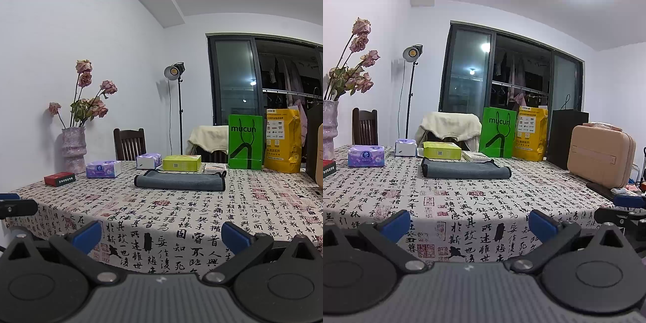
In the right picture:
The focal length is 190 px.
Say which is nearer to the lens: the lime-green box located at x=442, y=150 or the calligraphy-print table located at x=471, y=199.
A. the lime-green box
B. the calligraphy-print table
B
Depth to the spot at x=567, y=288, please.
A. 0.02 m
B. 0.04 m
B
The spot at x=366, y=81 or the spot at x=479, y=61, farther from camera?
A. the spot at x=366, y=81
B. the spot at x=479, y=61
B
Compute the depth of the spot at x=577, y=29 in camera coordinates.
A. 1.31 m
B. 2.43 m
B
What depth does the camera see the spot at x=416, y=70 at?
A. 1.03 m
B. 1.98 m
B
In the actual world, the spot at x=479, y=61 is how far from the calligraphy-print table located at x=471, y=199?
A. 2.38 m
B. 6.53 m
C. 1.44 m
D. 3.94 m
A
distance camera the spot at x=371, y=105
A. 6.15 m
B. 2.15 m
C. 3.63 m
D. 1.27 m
D
